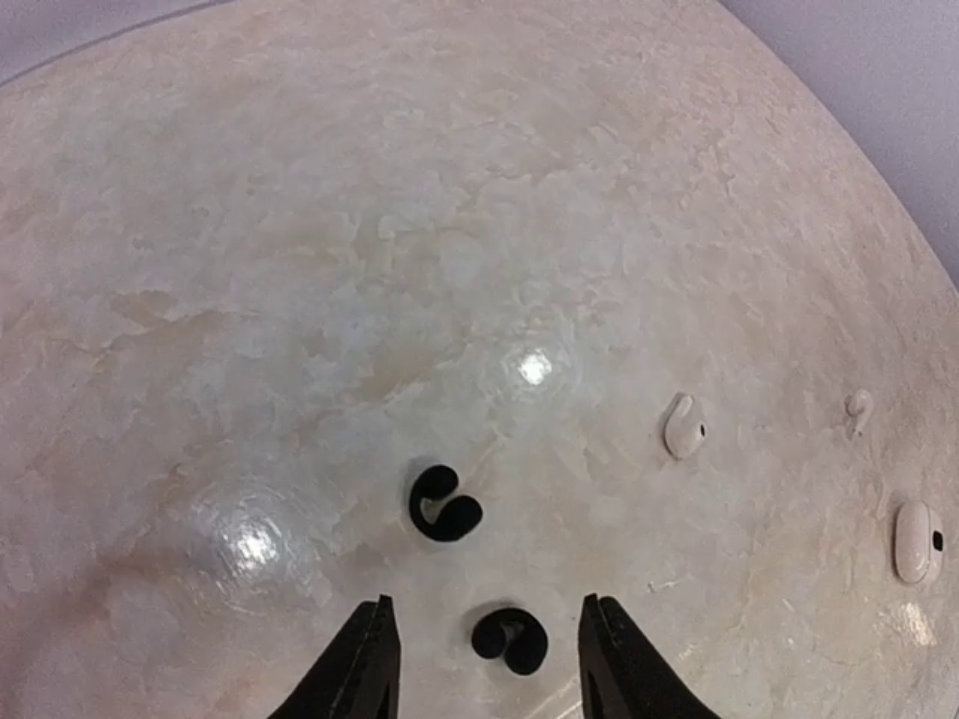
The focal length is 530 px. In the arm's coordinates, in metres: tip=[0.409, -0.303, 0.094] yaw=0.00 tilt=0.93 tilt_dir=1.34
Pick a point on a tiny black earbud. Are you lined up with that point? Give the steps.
Tiny black earbud: at (438, 483)
Going straight down, the gripper lands at: (416, 609)
Offset right in the picture ≈ 0.006 m
Offset up in the picture ≈ 0.045 m
Picture right, in the arm's axes = (cos(yaw), sin(yaw)) = (cos(0.00), sin(0.00)) = (1.000, 0.000)
Picture up, in the arm's axes = (-sin(yaw), cos(yaw)) = (0.000, 1.000)
Move = offset right × picture right + offset up × picture up = 0.006 × (1.000, 0.000) + 0.045 × (0.000, 1.000) = (0.006, 0.045) m
Target = tip + move = (0.409, -0.303) + (0.006, 0.045) = (0.415, -0.258) m
Length of the move = √(0.006² + 0.045²) = 0.045 m
Lined up (within 0.02 m)? 0.045 ≥ 0.02, so no
